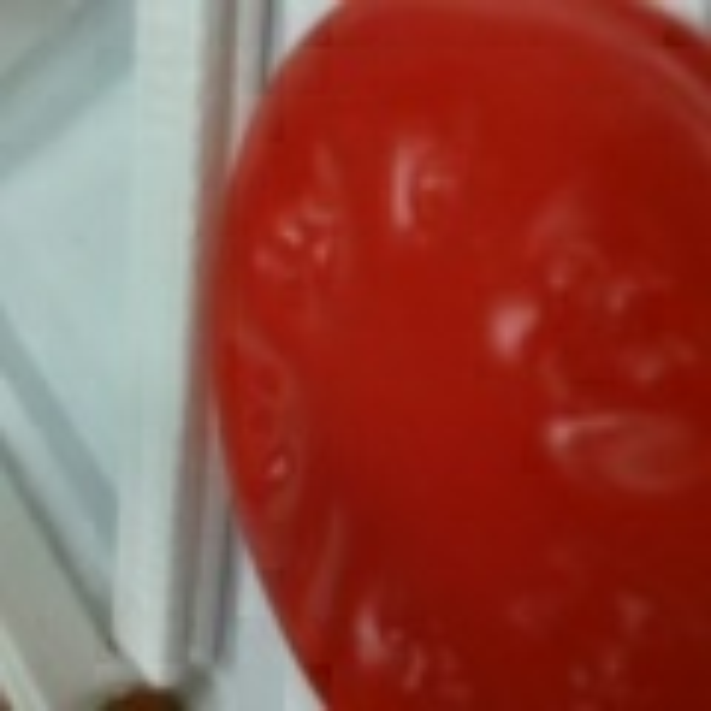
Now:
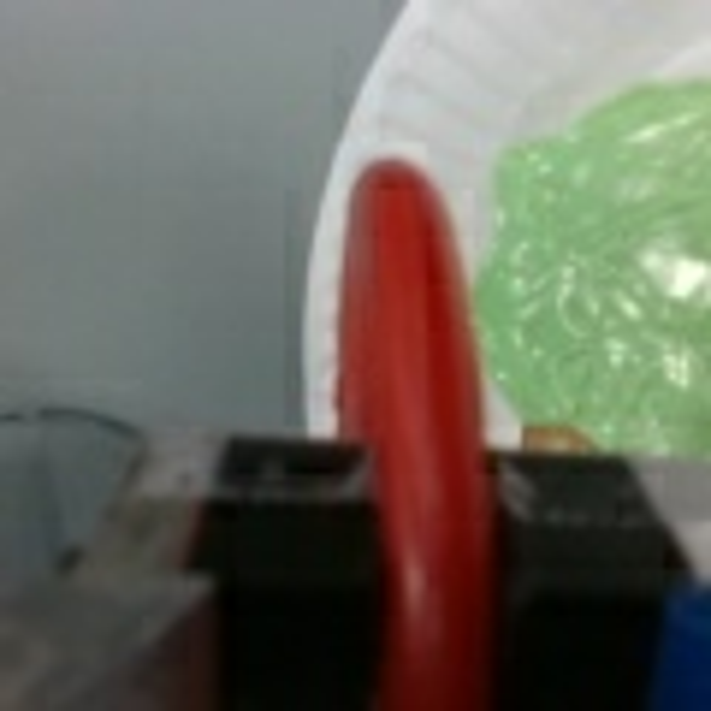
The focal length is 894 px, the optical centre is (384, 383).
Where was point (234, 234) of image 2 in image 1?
out of view
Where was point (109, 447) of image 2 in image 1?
out of view
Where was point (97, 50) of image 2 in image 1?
out of view
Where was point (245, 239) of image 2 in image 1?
out of view
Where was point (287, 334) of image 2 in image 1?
out of view
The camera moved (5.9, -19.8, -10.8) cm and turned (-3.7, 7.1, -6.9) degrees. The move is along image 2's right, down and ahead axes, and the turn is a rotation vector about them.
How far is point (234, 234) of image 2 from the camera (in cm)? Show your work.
Match in image 1: out of view, so can't triangulate
Depth ≈ 24.6 cm
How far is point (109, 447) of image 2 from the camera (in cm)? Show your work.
Match in image 1: out of view, so can't triangulate
Depth ≈ 27.6 cm
